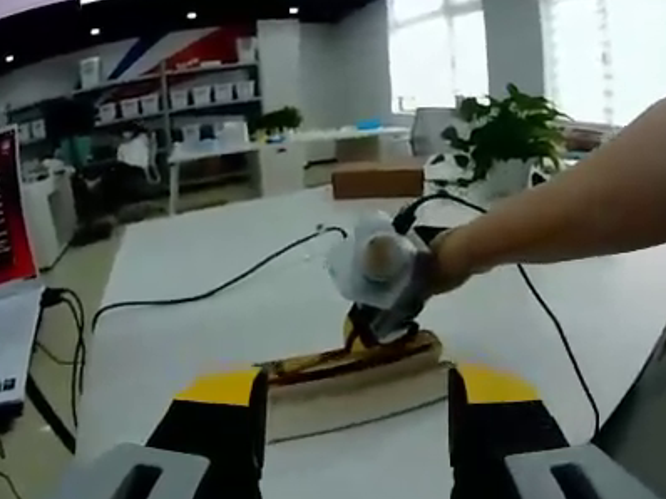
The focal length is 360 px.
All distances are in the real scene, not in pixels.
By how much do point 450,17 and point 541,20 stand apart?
1160 millimetres

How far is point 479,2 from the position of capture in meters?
2.43

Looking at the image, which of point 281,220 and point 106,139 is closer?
point 281,220

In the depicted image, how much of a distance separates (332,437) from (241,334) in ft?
0.77

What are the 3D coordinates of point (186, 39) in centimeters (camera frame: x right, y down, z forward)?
(-247.6, -327.2, 461.9)

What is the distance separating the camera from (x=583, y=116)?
1932 mm

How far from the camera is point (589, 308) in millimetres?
445

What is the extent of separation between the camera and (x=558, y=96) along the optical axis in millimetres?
2073

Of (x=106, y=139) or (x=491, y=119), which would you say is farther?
(x=106, y=139)

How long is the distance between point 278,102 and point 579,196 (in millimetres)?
5505

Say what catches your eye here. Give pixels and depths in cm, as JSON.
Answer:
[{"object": "tabletop", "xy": [352, 473], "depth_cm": 28.7}, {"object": "cutlery case", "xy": [352, 379], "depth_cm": 40.1}]

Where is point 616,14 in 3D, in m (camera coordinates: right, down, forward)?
(1.847, -1.500, 1.347)

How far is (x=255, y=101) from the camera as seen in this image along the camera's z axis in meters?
5.04

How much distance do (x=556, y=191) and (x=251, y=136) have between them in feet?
11.56

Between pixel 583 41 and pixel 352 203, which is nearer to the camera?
pixel 352 203

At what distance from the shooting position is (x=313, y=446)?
0.32 meters

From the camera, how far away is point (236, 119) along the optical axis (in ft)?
16.39

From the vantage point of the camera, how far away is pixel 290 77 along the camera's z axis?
5.04m
